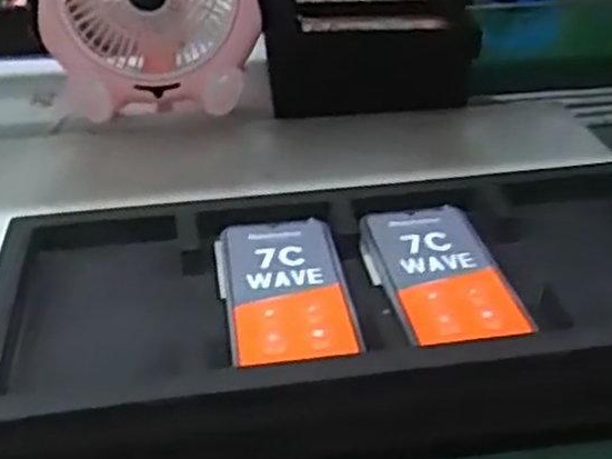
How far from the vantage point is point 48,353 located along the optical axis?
481 millimetres

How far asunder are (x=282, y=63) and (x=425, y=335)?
516mm

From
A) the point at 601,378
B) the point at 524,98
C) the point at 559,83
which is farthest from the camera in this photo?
the point at 559,83

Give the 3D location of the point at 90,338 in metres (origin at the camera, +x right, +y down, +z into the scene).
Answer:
(-0.127, 0.064, 0.493)

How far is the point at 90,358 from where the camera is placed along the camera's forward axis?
47.7cm

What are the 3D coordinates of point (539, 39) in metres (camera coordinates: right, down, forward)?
(0.379, -0.309, 1.366)

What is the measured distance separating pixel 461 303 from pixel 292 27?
0.517 m

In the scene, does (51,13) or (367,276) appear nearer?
(367,276)

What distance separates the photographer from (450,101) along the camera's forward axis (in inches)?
36.83

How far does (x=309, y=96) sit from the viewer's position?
92.9 centimetres

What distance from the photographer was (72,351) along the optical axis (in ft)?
1.579

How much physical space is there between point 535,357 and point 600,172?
9.06 inches

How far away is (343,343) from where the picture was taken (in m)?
0.491

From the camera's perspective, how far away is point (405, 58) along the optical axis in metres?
0.921

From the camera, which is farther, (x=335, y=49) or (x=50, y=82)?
(x=50, y=82)

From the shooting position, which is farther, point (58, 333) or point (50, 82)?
point (50, 82)

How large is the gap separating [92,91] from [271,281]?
451mm

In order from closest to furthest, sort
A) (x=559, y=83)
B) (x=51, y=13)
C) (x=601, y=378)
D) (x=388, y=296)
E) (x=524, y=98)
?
(x=601, y=378) → (x=388, y=296) → (x=51, y=13) → (x=524, y=98) → (x=559, y=83)

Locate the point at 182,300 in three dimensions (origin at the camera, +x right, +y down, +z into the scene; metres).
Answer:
(-0.078, 0.045, 0.532)

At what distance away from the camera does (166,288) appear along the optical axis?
0.543 meters

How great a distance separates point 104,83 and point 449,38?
37.5 cm

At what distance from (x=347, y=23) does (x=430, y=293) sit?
491 millimetres

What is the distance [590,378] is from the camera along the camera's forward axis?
1.562 ft
